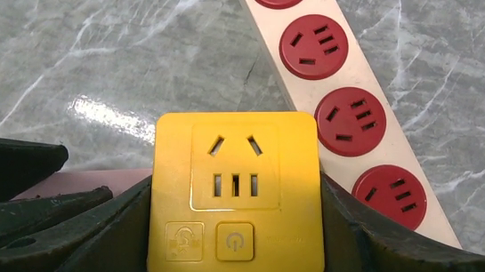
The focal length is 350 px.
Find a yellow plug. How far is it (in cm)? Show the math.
Pixel: (237, 194)
Edge pixels: (151, 197), (319, 197)
Size in the image = 319 - 151 = 168 px
Real size ≈ 5.6 cm
Distance from the camera = focal length * real size / size in the image = 350 * 5.6 / 168 = 11.7 cm
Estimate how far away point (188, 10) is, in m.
0.224
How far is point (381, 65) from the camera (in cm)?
22.1
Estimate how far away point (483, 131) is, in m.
0.215
